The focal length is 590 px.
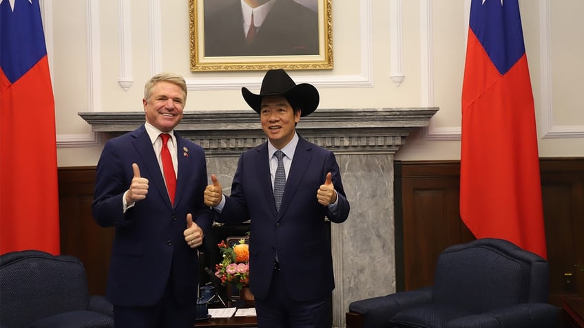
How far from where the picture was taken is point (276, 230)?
2.38m

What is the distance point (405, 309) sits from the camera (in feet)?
10.7

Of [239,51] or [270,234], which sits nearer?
[270,234]

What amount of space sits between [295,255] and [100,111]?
2510 millimetres

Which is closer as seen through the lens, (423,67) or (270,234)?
(270,234)

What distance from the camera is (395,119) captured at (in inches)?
164

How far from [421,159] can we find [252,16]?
1.63 meters

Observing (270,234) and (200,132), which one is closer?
(270,234)

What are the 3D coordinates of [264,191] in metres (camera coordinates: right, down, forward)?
(-0.11, 0.11, 2.44)

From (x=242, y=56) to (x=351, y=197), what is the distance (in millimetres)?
1310

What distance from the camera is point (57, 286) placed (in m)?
3.33

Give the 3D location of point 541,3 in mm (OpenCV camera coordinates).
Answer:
(1847, -1192, 4359)

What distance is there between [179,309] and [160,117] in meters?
0.76

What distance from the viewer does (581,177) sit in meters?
4.32

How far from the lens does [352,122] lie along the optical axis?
4156 mm

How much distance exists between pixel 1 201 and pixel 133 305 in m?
2.14

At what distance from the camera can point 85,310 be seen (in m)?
3.35

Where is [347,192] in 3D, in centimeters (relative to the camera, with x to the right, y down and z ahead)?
(40, 21, 427)

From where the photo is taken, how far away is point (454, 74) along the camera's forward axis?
4359 millimetres

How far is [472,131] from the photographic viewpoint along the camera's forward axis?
405cm

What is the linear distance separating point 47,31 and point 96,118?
79 cm
